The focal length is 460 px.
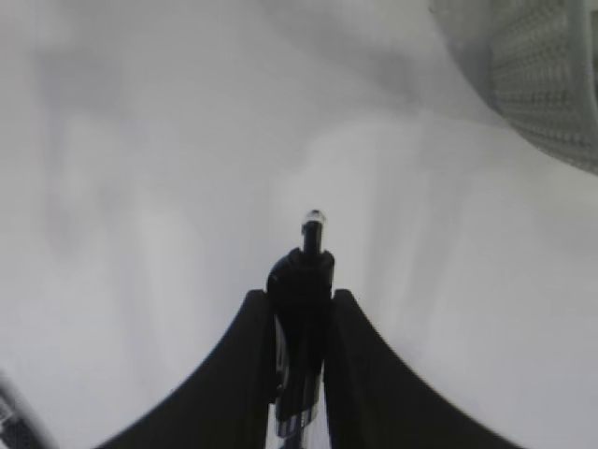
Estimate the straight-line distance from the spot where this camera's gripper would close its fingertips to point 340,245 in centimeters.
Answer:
9.2

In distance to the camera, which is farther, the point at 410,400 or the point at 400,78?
the point at 400,78

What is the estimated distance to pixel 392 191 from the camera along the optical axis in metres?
0.21

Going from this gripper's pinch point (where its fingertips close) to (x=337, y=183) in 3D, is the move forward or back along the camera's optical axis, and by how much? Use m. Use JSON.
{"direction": "forward", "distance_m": 0.085}

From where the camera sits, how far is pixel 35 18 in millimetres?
198

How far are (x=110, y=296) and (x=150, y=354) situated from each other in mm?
34

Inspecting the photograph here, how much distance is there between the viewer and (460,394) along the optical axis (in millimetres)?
222

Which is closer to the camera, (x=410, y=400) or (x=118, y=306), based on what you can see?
(x=410, y=400)

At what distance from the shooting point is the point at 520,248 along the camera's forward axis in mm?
208

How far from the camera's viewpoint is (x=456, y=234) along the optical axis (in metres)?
0.21

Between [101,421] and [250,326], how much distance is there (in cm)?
18.2

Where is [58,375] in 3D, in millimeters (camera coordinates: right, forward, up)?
(-119, 228, -83)

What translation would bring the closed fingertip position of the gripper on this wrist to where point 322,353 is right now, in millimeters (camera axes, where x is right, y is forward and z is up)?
(6, -9, -10)

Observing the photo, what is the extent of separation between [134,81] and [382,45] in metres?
0.11

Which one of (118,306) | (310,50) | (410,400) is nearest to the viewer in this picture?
(410,400)

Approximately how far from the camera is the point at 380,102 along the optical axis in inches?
7.84

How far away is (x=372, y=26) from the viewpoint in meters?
0.19

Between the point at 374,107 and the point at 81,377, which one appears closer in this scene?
the point at 374,107

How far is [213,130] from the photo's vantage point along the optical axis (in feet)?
0.67

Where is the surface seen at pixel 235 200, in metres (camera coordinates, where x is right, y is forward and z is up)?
(-0.030, 0.209, 0.003)

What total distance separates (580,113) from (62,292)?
22.2cm

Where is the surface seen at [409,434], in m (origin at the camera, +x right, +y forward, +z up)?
(0.014, 0.061, -0.030)

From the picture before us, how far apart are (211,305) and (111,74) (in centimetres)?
11.3

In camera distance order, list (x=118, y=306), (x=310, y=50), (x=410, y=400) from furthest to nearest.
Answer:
(x=118, y=306) → (x=310, y=50) → (x=410, y=400)

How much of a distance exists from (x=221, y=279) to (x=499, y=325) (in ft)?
0.43

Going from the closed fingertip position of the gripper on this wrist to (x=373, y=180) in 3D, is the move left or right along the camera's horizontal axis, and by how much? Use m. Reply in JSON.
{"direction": "right", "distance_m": 0.034}

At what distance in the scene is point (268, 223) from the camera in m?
0.21
